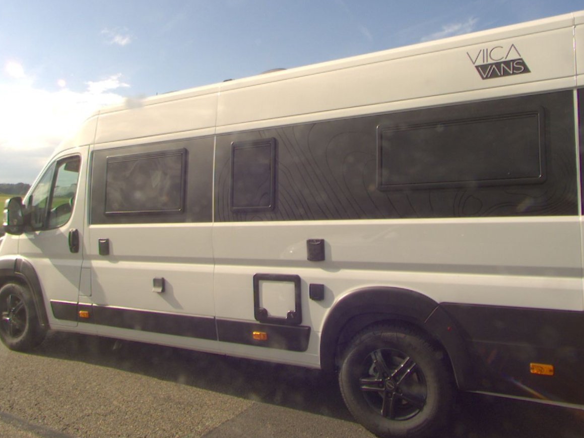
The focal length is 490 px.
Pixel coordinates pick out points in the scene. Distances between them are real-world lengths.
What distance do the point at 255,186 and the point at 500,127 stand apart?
169 cm

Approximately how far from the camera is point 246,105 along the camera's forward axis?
3750 mm

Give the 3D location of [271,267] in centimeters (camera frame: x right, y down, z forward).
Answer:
(-15, 34, 357)

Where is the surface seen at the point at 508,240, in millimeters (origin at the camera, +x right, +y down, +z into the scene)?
(1204, 116, 2883)

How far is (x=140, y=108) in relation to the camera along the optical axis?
14.1 feet

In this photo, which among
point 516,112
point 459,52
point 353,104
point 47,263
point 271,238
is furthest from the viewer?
point 47,263

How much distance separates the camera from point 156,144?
4.14 m

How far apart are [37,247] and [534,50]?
4547mm

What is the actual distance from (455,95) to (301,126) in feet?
3.33

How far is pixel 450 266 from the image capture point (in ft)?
9.95

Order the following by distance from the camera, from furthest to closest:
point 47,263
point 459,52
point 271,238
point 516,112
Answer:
1. point 47,263
2. point 271,238
3. point 459,52
4. point 516,112

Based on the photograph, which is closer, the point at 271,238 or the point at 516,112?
the point at 516,112

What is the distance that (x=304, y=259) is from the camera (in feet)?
11.3

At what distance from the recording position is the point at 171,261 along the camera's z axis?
4030 mm

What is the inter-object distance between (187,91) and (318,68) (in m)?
1.20

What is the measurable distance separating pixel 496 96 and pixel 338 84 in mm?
1002

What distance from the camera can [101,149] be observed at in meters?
4.45

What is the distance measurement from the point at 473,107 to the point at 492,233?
713mm

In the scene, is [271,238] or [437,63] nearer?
[437,63]

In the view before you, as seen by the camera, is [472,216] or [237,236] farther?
[237,236]

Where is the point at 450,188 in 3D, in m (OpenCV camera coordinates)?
(0.93, -0.18, 3.02)

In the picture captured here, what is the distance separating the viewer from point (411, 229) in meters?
3.12

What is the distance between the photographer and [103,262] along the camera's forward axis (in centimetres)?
437
